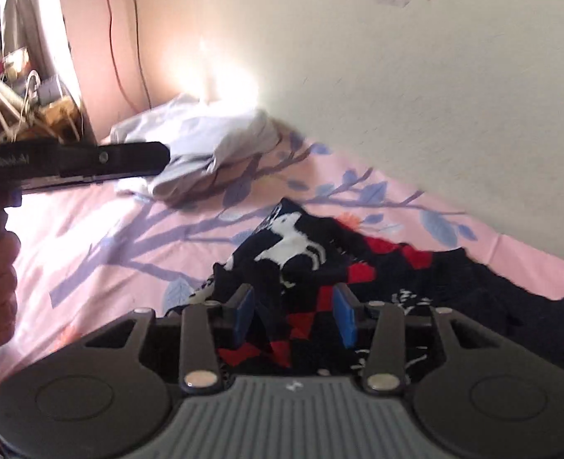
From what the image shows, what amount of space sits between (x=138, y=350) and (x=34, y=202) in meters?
0.443

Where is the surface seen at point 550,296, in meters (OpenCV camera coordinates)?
(0.250, 0.066, 0.203)

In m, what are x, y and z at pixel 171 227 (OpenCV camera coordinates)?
(-0.112, -0.002, 0.301)

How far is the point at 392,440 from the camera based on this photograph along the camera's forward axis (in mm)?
41

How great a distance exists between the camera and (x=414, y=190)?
29.8cm

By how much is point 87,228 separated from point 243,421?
1.104ft

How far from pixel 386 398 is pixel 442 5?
26.7 cm

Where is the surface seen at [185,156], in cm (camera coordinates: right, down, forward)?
(-10.3, -7.7, 31.0)

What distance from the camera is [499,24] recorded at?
0.493 ft

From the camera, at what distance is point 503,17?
0.144 meters

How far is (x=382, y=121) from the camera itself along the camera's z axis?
282mm

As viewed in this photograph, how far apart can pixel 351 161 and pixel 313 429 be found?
320 mm

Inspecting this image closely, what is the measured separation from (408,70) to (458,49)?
53 millimetres

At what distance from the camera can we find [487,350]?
0.199ft

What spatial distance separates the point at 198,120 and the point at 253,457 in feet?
1.348

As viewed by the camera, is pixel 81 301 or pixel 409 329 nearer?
pixel 409 329

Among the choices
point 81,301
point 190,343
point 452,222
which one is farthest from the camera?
point 452,222

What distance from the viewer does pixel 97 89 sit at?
533mm

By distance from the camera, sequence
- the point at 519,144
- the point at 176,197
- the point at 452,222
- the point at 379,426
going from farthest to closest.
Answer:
1. the point at 176,197
2. the point at 452,222
3. the point at 519,144
4. the point at 379,426

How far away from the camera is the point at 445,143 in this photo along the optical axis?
24.6cm

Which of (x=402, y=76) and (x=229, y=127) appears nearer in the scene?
(x=402, y=76)

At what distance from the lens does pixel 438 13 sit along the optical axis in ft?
0.591

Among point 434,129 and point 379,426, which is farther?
point 434,129
